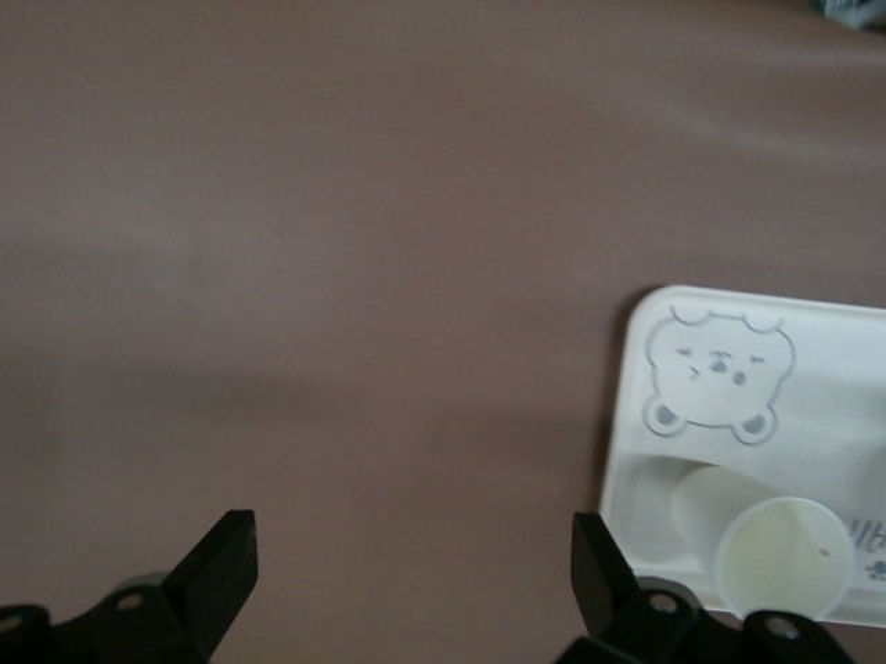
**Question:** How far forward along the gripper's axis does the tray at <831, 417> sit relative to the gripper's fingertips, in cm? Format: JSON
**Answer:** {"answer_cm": 20.5}

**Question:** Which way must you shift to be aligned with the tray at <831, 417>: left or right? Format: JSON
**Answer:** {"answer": "right"}

